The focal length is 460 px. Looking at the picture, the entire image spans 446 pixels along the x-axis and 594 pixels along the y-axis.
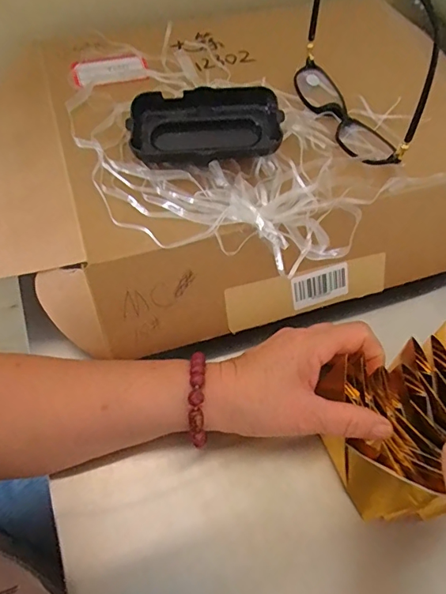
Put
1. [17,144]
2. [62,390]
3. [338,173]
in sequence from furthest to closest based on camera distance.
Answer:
[17,144]
[338,173]
[62,390]

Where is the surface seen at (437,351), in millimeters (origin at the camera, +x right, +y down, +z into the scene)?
(156, 40, 334)

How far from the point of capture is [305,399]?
0.301 metres

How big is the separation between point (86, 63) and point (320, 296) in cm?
28.5

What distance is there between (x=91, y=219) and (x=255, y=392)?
0.545 ft

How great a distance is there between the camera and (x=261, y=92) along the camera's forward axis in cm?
34.3

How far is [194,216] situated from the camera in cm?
32.4

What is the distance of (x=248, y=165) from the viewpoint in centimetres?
34.9

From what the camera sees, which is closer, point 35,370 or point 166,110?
point 35,370

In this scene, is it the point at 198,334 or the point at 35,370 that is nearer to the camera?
the point at 35,370

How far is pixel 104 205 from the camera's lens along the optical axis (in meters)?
0.331

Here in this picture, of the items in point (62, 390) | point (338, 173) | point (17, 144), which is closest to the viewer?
point (62, 390)

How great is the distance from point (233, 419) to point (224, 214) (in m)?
0.139

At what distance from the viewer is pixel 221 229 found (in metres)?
0.324

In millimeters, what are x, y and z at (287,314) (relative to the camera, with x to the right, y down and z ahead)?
(52, 14, 371)

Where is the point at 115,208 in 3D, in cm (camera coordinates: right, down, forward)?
(-7.7, -6.4, 32.9)

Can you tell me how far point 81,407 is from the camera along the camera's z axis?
0.300m

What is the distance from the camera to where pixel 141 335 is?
34.5 cm

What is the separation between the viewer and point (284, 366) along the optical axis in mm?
304

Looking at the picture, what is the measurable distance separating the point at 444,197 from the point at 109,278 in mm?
267

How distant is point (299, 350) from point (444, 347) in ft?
0.363

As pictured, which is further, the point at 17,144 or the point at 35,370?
the point at 17,144

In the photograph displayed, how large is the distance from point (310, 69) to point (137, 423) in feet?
1.084
